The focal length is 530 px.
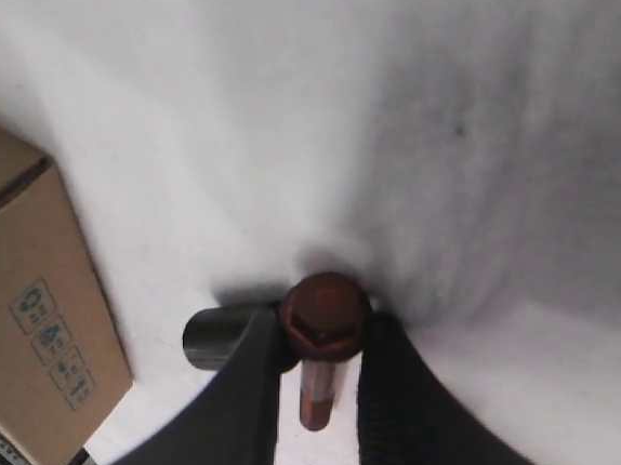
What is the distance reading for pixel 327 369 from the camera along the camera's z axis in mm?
125

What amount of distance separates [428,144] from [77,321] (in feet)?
0.50

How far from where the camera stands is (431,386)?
92 millimetres

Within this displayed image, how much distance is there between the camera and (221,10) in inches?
3.40

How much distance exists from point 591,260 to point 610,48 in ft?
0.11

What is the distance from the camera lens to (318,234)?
0.11 metres

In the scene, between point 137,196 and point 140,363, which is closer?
point 137,196

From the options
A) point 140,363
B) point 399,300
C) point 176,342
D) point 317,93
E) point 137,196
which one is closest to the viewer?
point 317,93

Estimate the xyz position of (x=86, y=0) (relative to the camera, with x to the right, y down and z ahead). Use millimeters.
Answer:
(-42, -44, 101)

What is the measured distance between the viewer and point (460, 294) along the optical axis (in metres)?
0.10

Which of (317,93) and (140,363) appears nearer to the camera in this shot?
(317,93)

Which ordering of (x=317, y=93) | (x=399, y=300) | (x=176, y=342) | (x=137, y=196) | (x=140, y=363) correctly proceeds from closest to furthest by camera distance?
(x=317, y=93), (x=399, y=300), (x=137, y=196), (x=176, y=342), (x=140, y=363)

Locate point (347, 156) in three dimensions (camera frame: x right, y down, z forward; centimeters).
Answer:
(0.7, -1.3, 9.3)

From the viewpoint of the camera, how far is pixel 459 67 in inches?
2.84

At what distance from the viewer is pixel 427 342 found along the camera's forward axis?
0.12m

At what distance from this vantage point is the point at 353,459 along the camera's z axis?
178 millimetres

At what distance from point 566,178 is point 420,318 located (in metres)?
0.05

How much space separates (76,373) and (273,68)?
0.532ft

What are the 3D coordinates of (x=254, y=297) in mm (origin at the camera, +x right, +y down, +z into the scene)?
(-15, 17, 142)

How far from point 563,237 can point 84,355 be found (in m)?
0.18

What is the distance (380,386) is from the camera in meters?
0.09

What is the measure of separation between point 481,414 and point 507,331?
32 millimetres
